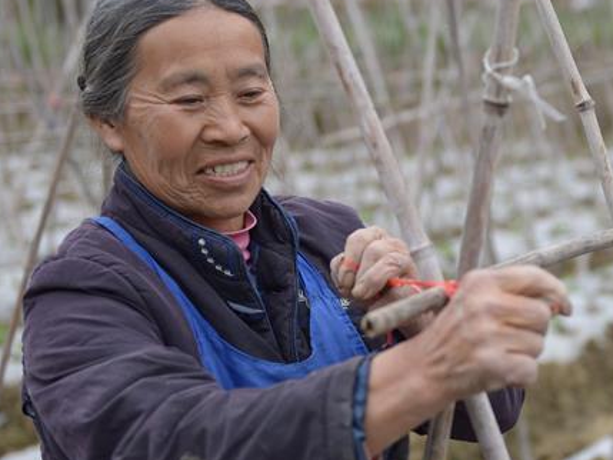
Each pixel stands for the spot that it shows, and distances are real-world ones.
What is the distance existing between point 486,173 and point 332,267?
0.30 meters

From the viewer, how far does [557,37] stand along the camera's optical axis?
1.24 meters

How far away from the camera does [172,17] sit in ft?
3.63

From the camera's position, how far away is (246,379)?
109 centimetres

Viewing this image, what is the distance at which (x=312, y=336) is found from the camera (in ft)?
3.83

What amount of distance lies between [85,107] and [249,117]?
0.19 meters

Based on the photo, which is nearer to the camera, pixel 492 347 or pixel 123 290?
pixel 492 347

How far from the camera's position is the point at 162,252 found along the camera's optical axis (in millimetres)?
1118

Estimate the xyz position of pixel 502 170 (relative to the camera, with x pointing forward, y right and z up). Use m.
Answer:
(7.82, 1.44, 0.44)

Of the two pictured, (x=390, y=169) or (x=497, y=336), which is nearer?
(x=497, y=336)

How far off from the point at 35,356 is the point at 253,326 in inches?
8.9

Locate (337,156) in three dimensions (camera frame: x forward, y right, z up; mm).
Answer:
(8561, 253, 581)

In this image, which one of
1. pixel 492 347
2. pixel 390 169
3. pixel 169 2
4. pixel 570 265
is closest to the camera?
pixel 492 347

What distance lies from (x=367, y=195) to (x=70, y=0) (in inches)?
124

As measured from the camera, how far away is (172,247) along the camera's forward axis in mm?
1130

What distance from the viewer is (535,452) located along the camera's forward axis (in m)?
4.01

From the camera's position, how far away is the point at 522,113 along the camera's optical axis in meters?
8.27

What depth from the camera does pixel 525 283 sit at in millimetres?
792

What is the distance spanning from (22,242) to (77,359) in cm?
372

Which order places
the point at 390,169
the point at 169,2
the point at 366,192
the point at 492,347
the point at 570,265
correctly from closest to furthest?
the point at 492,347, the point at 390,169, the point at 169,2, the point at 570,265, the point at 366,192

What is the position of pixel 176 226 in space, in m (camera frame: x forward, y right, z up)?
(1.13, -0.13, 0.00)

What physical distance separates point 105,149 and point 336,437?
0.67 metres

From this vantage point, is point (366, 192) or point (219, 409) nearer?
point (219, 409)
